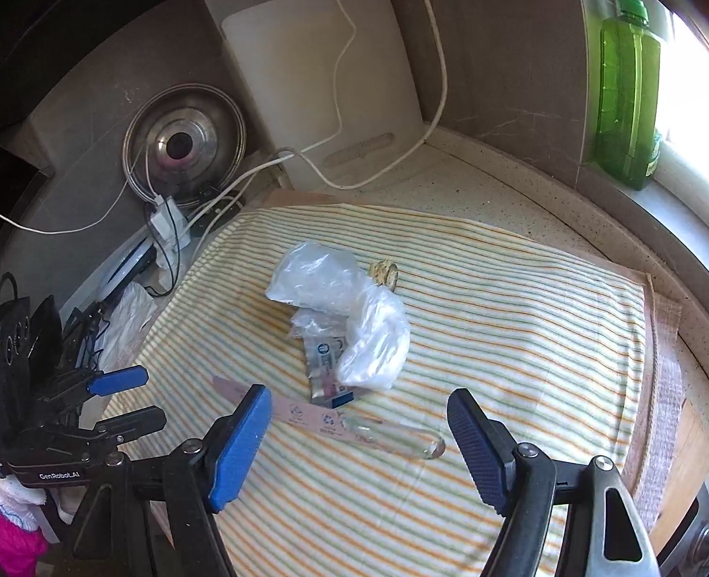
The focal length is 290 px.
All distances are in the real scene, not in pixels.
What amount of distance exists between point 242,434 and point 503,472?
78 millimetres

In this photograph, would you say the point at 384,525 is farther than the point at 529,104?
No

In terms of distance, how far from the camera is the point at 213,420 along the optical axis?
0.245 meters

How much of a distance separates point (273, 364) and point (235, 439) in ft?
0.667

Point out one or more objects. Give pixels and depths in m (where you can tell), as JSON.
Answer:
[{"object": "charger", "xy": [166, 219], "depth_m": 0.426}, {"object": "pot lid", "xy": [185, 148], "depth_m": 0.511}, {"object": "bag", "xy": [345, 309], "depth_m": 0.248}, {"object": "green pump bottle", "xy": [628, 91]}, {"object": "white board", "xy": [322, 87], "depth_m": 0.394}]

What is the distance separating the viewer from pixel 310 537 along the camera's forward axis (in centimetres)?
15.3

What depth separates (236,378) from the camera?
10.71 inches

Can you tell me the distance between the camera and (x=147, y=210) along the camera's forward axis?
1.325 ft

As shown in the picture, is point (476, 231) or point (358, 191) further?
point (358, 191)

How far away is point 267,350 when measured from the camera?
0.928 feet

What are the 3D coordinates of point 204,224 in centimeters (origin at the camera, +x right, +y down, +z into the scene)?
(-30.5, -13.5, 53.0)

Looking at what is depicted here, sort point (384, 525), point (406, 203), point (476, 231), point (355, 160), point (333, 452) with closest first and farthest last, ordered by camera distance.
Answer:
point (384, 525) → point (333, 452) → point (476, 231) → point (406, 203) → point (355, 160)

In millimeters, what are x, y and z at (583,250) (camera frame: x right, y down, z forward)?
(286, -54, 281)

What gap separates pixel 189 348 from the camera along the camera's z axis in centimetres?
31.6

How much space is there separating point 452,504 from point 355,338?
144 mm

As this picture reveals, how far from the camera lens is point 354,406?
0.720 ft

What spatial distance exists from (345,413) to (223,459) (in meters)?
0.164

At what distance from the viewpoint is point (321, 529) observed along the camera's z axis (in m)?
0.156
